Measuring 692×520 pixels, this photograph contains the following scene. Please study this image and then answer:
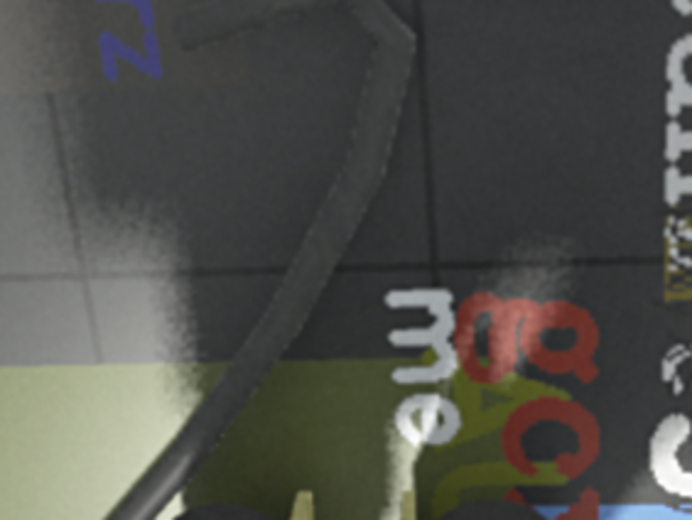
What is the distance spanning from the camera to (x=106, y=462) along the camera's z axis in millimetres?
109

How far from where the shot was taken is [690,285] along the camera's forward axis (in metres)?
0.093

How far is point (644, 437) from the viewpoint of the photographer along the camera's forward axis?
99 millimetres

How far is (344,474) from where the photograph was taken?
10.5cm

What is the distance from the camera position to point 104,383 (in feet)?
0.347
